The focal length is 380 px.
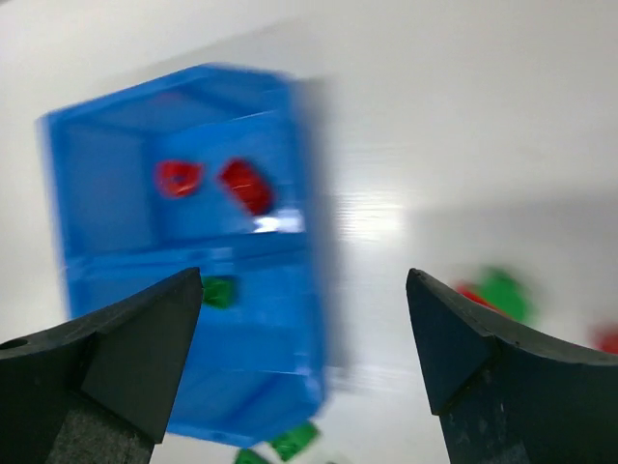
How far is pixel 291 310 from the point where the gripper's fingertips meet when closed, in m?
0.26

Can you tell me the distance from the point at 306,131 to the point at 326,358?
23.0 cm

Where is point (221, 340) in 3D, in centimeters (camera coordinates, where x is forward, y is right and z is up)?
(43.5, -11.0, -12.8)

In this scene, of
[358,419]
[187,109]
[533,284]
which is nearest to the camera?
[533,284]

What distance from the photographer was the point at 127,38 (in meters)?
0.45

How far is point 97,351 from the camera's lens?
3.16 inches

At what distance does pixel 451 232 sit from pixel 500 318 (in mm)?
250

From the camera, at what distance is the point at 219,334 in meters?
0.44

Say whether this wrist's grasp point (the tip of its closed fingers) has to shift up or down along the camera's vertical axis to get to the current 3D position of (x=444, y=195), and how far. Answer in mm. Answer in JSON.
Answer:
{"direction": "up", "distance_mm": 48}

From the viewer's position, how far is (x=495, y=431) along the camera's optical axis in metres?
0.07

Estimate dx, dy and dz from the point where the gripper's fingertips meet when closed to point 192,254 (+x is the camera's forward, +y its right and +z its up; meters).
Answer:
(0.155, -0.094, -0.001)

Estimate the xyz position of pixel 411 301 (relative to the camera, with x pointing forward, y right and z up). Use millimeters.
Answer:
(142, 35, -27)

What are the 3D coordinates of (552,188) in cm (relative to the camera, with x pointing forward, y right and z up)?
(30.0, 18.8, 3.3)

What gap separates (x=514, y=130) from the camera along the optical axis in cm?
30.7

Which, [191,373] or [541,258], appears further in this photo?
[191,373]

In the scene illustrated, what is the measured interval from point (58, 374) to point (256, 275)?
1.123ft

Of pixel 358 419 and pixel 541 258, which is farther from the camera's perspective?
pixel 358 419

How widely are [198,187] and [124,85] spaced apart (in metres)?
0.17

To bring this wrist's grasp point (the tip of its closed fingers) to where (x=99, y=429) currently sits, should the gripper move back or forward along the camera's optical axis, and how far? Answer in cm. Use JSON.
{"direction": "back", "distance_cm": 6.7}

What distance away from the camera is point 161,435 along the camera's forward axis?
0.11 m

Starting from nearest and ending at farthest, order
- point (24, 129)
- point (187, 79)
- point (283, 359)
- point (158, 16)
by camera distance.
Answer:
1. point (187, 79)
2. point (283, 359)
3. point (158, 16)
4. point (24, 129)

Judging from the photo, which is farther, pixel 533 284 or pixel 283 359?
pixel 283 359

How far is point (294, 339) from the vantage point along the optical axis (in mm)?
399

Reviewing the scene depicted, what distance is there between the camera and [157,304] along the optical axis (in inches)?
4.34

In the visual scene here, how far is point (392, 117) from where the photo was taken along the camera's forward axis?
343mm

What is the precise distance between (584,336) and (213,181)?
14.85 inches

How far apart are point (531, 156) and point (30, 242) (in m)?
0.66
